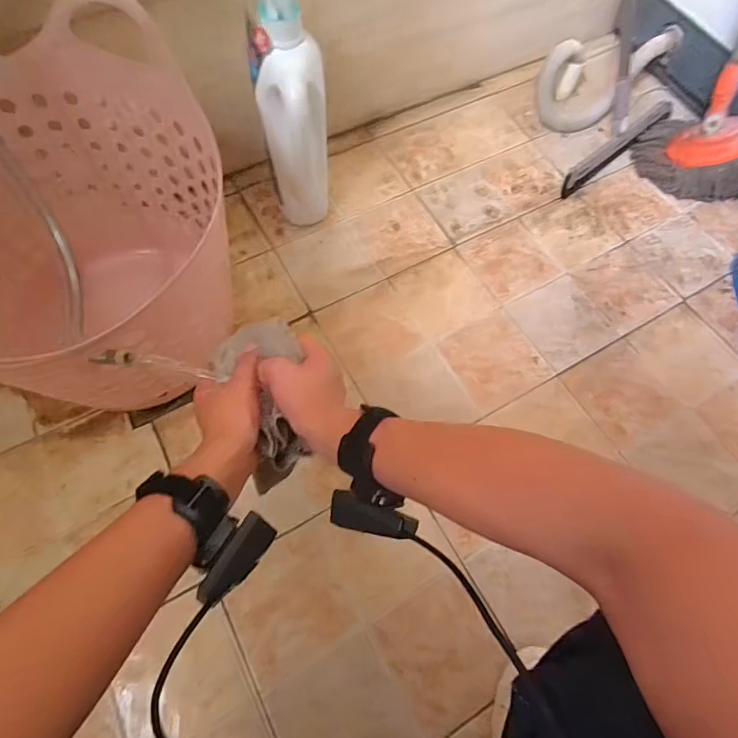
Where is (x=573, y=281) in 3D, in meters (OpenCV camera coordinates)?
(0.373, -0.160, 0.807)

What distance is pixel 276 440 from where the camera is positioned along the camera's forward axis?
0.415m

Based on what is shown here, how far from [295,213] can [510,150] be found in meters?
0.476

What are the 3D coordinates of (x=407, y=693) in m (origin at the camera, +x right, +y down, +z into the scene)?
(0.047, 0.396, 0.539)

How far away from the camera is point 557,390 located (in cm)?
71.5

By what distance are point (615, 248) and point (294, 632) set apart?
0.840 metres

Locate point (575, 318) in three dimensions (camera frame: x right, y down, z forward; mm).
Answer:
(360, -88, 772)

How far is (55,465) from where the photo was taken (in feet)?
2.095

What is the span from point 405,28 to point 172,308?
0.726 meters

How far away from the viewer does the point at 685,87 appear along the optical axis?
36.48 inches

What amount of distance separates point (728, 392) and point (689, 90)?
0.649 meters

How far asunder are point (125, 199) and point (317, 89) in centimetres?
33.7

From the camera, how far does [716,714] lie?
0.529ft

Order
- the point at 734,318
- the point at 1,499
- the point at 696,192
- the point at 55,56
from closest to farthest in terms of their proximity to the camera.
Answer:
the point at 55,56 < the point at 1,499 < the point at 734,318 < the point at 696,192

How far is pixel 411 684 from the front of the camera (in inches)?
21.43

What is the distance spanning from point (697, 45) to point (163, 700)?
4.618 ft

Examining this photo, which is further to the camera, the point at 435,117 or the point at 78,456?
the point at 435,117

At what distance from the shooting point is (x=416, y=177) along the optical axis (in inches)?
34.38

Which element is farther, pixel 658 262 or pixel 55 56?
pixel 658 262

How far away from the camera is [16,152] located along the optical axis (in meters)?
0.573

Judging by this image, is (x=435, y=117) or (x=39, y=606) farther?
(x=435, y=117)

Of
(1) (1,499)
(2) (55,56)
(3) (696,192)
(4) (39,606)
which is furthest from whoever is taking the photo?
(3) (696,192)

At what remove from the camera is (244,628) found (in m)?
0.559
